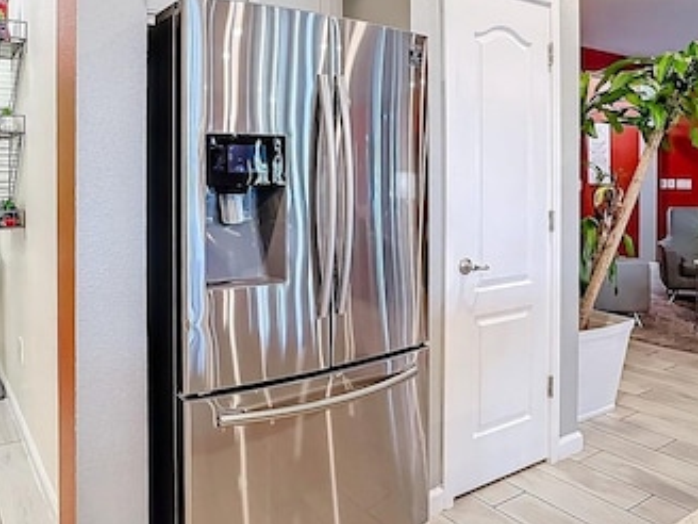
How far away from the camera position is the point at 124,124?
153 centimetres

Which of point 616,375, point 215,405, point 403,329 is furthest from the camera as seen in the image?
point 616,375

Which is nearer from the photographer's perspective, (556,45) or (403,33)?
(403,33)

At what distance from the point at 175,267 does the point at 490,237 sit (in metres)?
1.50

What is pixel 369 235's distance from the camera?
1.97 metres

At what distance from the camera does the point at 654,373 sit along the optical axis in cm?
448

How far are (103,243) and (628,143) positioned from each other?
26.2ft

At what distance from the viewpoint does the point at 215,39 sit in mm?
1514

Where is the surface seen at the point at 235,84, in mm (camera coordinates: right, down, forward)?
(-328, -509, 1570)

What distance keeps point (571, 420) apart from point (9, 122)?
10.8 ft

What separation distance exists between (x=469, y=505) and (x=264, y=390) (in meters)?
1.28

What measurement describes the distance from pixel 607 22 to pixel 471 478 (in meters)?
5.12

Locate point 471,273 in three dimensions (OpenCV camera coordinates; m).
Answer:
(0.49, 0.03, 2.55)

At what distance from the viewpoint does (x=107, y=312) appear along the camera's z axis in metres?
1.59

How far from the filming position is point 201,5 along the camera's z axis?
1.47 m

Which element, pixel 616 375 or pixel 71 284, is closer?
pixel 71 284

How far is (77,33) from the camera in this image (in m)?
1.42

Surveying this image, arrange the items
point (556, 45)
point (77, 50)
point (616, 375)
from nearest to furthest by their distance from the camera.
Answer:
point (77, 50) → point (556, 45) → point (616, 375)

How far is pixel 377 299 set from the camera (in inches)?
80.0

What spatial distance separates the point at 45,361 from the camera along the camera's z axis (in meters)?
2.35

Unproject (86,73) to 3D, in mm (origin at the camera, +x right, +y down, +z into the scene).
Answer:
(-724, -515, 1449)

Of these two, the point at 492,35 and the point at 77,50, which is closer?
the point at 77,50

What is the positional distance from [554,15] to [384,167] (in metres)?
1.42
